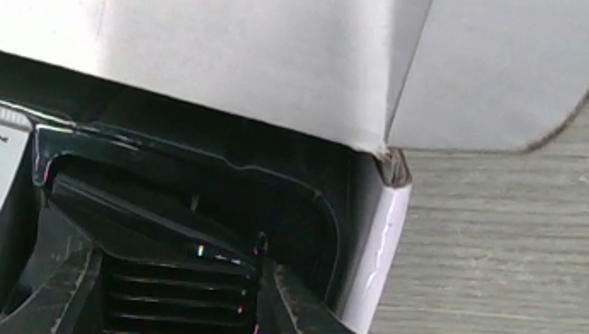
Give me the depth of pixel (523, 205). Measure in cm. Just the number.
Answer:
20.2
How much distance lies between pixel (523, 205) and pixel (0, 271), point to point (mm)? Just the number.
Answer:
135
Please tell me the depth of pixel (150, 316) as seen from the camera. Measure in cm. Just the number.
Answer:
14.2
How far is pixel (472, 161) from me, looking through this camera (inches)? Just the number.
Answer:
7.8
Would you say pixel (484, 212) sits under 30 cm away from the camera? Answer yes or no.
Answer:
yes
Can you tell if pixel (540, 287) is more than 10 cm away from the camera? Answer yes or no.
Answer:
yes
